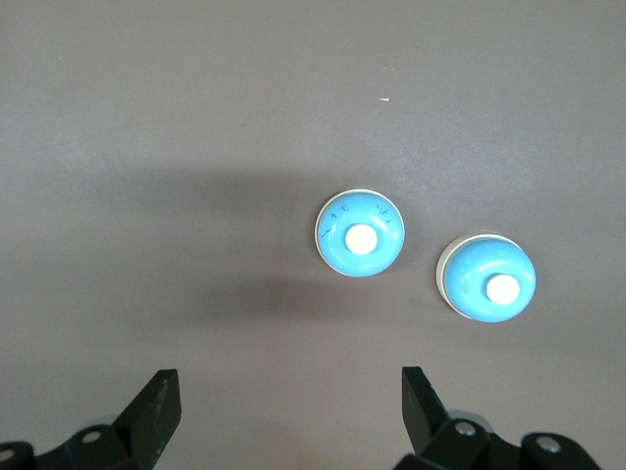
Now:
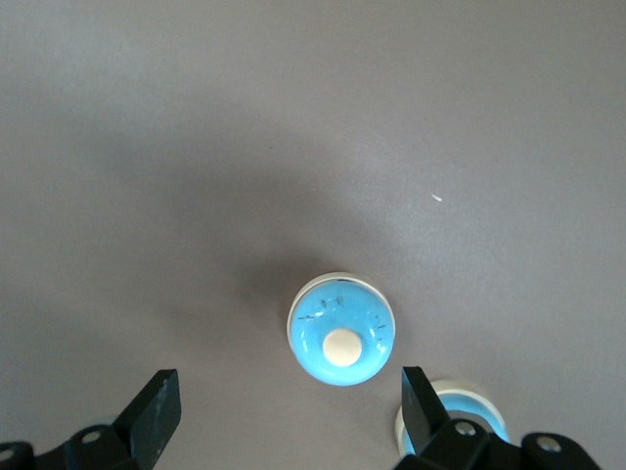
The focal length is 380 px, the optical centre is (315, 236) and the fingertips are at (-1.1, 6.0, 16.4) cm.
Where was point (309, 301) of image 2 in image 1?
[323, 220]
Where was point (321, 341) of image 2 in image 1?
[344, 243]
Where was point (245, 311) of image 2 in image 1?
[283, 258]
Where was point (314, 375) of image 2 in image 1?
[353, 274]
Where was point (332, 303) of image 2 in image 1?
[339, 212]
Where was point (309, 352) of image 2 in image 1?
[340, 257]
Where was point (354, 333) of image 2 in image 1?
[365, 225]
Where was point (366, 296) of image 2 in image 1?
[362, 196]
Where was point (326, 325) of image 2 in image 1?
[342, 229]
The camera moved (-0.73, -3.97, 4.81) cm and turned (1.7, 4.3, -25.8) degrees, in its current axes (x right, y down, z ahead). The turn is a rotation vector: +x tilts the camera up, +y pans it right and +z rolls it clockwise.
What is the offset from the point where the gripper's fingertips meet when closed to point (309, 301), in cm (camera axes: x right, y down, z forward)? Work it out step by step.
Same point in image 1: (323, 220)
Lens distortion: small
Without the rotation = (323, 220) rotated by (-1.7, -4.3, 25.8) degrees = (299, 230)
Parallax in y = 230 − 301 = -71 px
Pixels from centre = 230 − 236 = -6 px
Depth = (focal length × move down − pixels from centre × move ahead) / parallax = (380 × (-3.97) − (-6) × 4.81) / (-71) = (-1508.6 − (-28.86)) / (-71) = -1479.74 / (-71) = 20.8 cm
Right of the camera = (x − centre x) × depth / focal length = (309 − 315) × 20.8 / 380 = -0.3 cm
Down from the camera = (y − centre y) × depth / focal length = (301 − 236) × 20.8 / 380 = 3.6 cm
Offset = (right, down, depth) − fingertips = (-0.3, 3.6, 20.8) − (-1.1, 6.0, 16.4) = (0.8, -2.4, 4.4) cm
Between the fingers? no
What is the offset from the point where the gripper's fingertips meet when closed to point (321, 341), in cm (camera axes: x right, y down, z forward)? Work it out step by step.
Same point in image 1: (344, 243)
Lens distortion: small
Without the rotation = (344, 243) rotated by (-1.7, -4.3, 25.8) degrees = (308, 259)
Parallax in y = 259 − 341 = -82 px
Pixels from centre = 259 − 236 = 23 px
Depth = (focal length × move down − pixels from centre × move ahead) / parallax = (380 × (-3.97) − 23 × 4.81) / (-82) = (-1508.6 − 110.63) / (-82) = -1619.23 / (-82) = 19.7 cm
Right of the camera = (x − centre x) × depth / focal length = (321 − 315) × 19.7 / 380 = 0.3 cm
Down from the camera = (y − centre y) × depth / focal length = (341 − 236) × 19.7 / 380 = 5.4 cm
Offset = (right, down, depth) − fingertips = (0.3, 5.4, 19.7) − (-1.1, 6.0, 16.4) = (1.4, -0.6, 3.3) cm
Between the fingers? no
